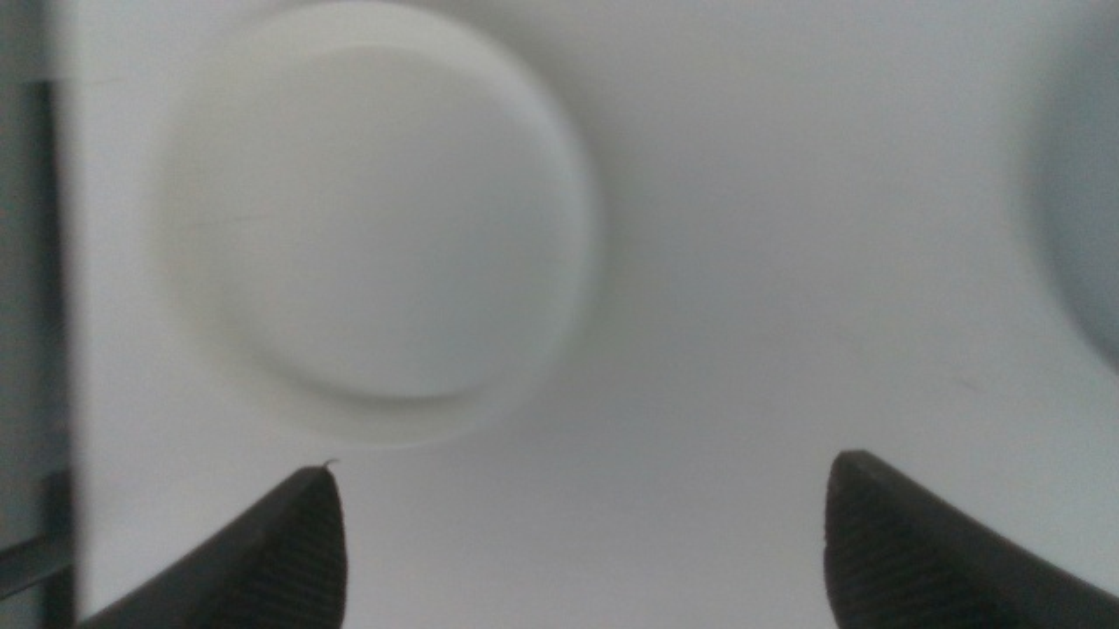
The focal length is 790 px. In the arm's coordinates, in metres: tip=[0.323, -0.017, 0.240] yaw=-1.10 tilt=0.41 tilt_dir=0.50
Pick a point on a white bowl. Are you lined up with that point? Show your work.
White bowl: at (378, 221)
Spot straight below the gripper: (585, 399)
Error right in the picture ≈ -0.087 m
Error up in the picture ≈ 0.081 m
Picture right, in the arm's axes = (cos(yaw), sin(yaw)) = (cos(-1.10), sin(-1.10)) = (0.454, -0.891)
Picture up, in the arm's axes = (-sin(yaw), cos(yaw)) = (0.891, 0.454)
Move = error right · picture right + error up · picture up = -0.087 · (0.454, -0.891) + 0.081 · (0.891, 0.454) = (0.033, 0.114) m
New position = tip + move = (0.323, -0.017) + (0.033, 0.114) = (0.356, 0.097) m
Distance to move = √(0.033² + 0.114²) = 0.119 m
Lined up (within 0.02 m)? 0.119 ≥ 0.02, so no
